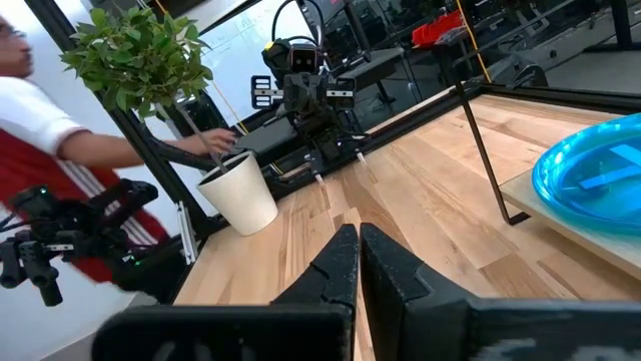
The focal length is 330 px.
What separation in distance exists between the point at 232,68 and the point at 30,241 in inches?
109.24

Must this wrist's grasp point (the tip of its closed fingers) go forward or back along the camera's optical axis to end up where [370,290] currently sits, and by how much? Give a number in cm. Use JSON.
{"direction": "back", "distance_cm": 2.4}

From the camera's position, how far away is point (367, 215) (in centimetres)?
51.2

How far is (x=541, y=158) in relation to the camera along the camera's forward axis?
30.6 cm

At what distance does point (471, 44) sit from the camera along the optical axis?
2.290 m

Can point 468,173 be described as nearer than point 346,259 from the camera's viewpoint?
No

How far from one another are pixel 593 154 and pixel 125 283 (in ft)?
3.131

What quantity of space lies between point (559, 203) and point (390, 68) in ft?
2.904

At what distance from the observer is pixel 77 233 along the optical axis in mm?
655

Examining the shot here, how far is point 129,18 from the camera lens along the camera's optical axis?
21.05 inches

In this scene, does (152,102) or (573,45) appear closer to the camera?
(152,102)

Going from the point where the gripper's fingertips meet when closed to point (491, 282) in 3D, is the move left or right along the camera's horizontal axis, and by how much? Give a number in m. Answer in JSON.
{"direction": "right", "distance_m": 0.139}

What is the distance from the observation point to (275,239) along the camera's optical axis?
59.7cm

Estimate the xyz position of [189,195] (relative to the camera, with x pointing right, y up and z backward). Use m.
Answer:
(-0.325, -0.033, -0.769)

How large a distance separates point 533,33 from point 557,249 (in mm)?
3734

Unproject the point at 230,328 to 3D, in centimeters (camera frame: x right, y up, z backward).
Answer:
(-1.0, -1.6, -3.5)

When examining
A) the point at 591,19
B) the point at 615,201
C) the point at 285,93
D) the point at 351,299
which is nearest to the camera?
the point at 351,299

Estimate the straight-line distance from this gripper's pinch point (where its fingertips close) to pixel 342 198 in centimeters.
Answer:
50.5

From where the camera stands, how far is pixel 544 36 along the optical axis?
3.195m

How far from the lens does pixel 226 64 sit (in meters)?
3.086

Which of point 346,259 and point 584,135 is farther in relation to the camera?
point 584,135

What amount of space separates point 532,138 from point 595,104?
0.303 ft

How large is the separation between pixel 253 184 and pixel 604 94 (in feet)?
1.903

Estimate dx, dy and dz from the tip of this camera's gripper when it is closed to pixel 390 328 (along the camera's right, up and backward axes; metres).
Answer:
(0.003, -0.013, 0.040)

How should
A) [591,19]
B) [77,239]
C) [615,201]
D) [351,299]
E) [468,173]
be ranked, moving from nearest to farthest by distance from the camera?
[351,299] → [615,201] → [468,173] → [77,239] → [591,19]

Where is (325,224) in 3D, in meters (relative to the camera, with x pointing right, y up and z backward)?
(-0.003, -0.073, -0.556)

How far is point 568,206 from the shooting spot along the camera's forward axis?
25.2cm
